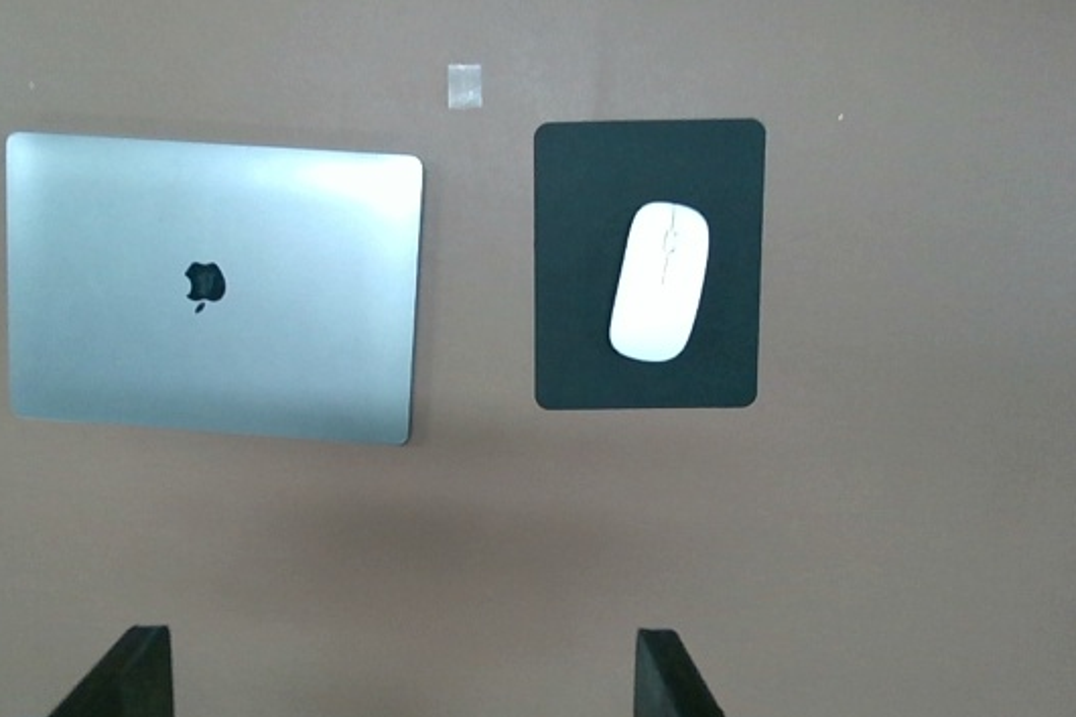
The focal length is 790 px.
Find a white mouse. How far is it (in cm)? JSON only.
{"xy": [666, 248], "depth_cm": 56.5}
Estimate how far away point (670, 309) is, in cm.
57.1
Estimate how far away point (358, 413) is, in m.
0.584
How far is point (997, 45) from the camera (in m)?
0.540
